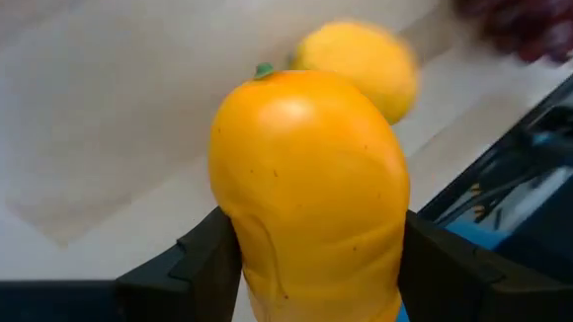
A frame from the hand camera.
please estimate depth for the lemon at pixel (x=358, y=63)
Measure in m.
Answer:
0.131 m.
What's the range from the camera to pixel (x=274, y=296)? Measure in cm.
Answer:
9.0 cm.
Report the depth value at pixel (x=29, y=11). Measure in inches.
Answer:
4.4 in.
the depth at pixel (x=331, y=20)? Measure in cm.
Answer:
16.4 cm.
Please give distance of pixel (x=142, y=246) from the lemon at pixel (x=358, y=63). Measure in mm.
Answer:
131 mm.
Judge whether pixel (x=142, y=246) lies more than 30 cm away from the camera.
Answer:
No.
